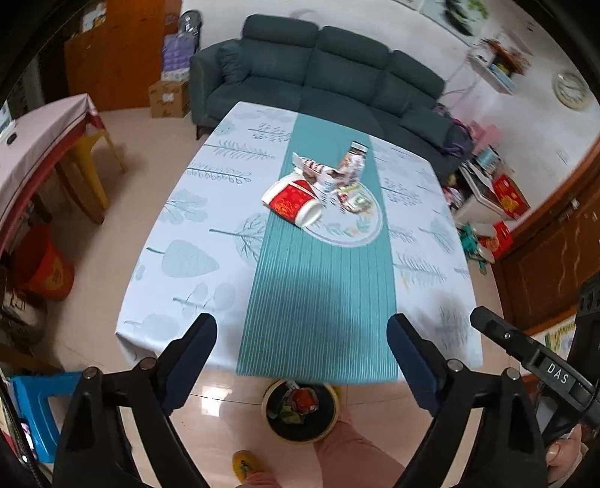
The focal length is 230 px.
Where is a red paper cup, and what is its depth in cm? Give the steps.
Position in the image: (292, 199)
Edge pixels: (276, 182), (314, 221)
Apparent size = sqrt((314 - 276)^2 + (221 - 182)^2) = 54 px
Physical size: about 9.0 cm
Distance from the camera = focal length * physical size / apparent size = 230 * 9.0 / 54 = 38.3 cm
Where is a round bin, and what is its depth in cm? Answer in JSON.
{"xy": [317, 424], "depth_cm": 62.2}
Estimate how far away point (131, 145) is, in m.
1.234
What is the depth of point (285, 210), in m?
0.349
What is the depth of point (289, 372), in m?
0.263
